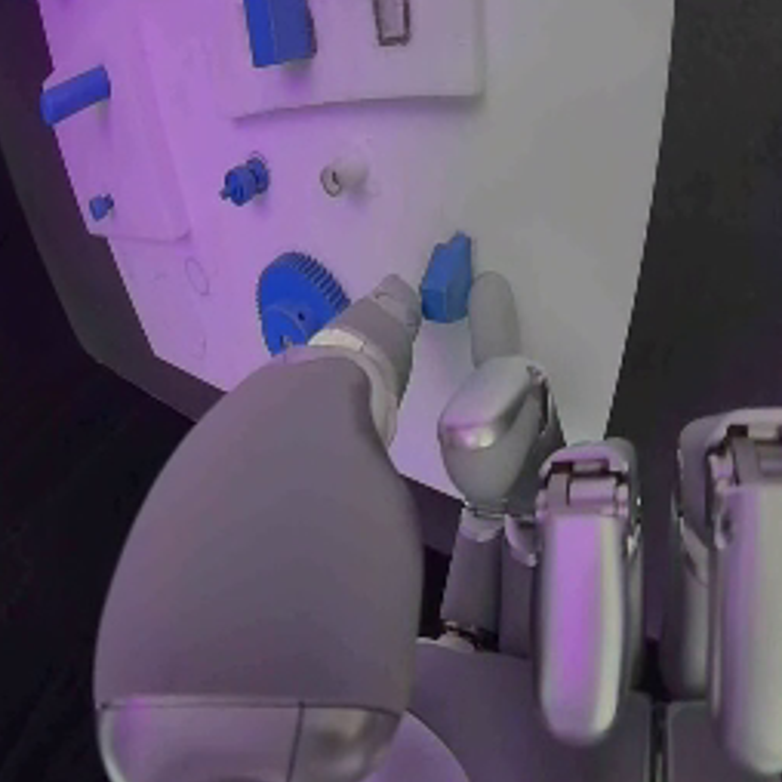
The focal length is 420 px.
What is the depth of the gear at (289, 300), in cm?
20.3
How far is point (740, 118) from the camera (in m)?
0.094
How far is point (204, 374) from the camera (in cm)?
32.3
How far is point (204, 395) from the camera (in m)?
0.349
